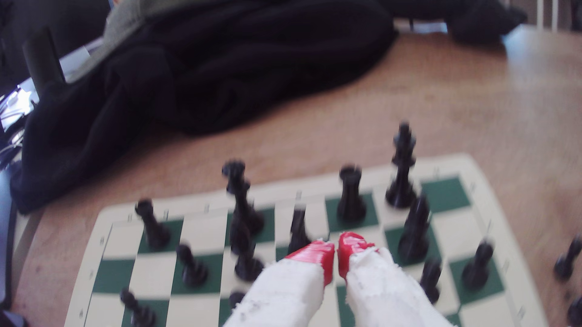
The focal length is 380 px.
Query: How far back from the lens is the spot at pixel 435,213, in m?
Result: Depth: 0.256 m.
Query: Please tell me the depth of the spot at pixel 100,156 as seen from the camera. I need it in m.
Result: I'd estimate 0.331 m.
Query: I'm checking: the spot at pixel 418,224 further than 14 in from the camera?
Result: No
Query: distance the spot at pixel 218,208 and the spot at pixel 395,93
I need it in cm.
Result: Best guess: 22.3 cm.
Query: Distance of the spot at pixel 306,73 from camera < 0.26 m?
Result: No
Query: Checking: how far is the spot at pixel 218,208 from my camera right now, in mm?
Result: It's about 290 mm away.
